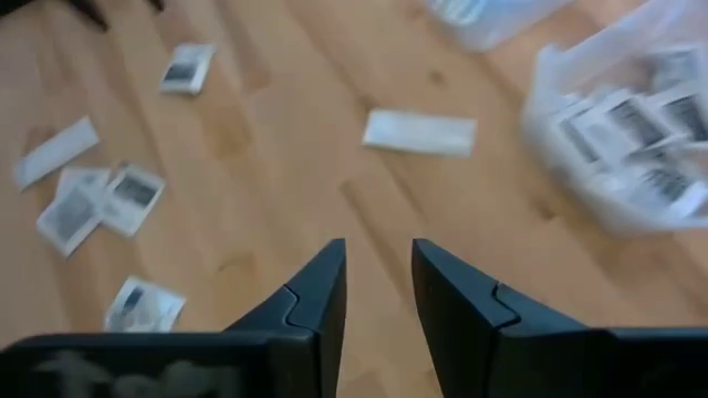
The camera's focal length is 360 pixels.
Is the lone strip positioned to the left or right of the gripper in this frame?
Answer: To grasp the lone strip, the jaws have to slide right.
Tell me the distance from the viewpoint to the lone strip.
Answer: From where the picture was taken, the lone strip is about 30.6 centimetres away.
